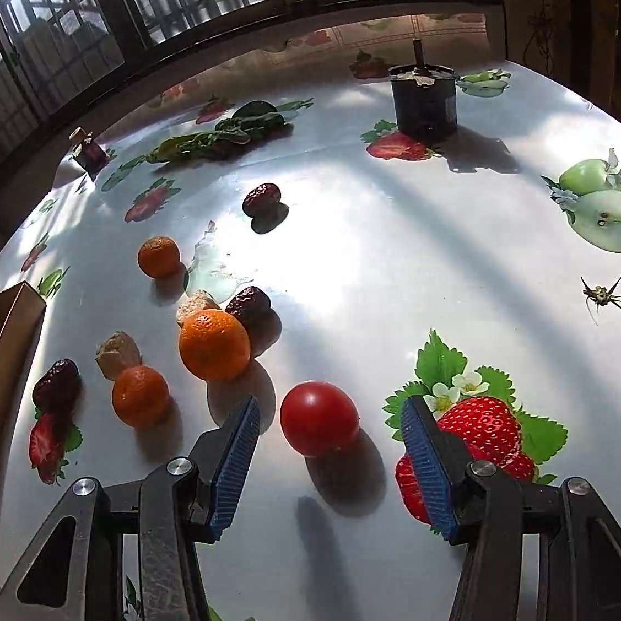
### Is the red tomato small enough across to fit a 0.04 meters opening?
Yes.

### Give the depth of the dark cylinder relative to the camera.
Somewhere near 0.236 meters.

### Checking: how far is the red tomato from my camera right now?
Roughly 0.113 meters from the viewpoint.

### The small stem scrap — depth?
Maybe 0.139 meters.

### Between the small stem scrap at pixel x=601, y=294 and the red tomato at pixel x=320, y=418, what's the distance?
approx 0.160 meters

